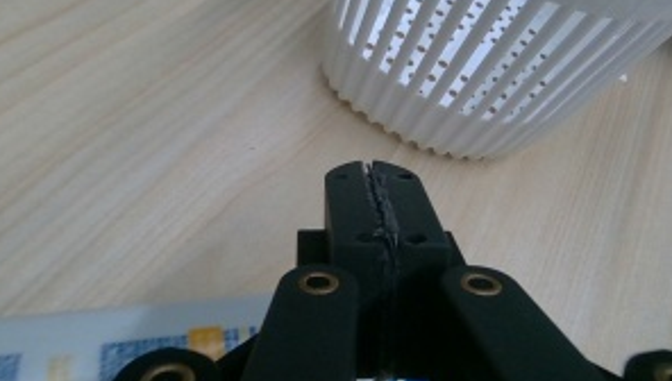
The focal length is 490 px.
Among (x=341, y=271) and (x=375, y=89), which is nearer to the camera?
(x=341, y=271)

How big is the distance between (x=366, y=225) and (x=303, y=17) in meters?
0.161

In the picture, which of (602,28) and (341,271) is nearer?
(341,271)

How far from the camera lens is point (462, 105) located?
0.167 meters

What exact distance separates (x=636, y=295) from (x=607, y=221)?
0.032 meters

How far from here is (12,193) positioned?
151 millimetres

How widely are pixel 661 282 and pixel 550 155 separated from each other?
6.5cm

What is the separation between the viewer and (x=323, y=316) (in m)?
0.065

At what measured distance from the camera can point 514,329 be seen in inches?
2.47

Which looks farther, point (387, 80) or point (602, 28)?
point (387, 80)

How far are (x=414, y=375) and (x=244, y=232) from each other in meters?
0.094

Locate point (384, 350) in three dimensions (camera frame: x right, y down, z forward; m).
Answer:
(0.008, 0.026, 0.081)

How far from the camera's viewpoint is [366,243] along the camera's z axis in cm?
7.8

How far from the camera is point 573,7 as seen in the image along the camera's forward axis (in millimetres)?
123

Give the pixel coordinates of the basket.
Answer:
(546, 10)

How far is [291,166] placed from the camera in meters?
0.181

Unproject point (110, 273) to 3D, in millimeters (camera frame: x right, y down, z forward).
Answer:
(-68, 25, 147)

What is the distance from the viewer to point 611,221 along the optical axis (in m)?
0.208
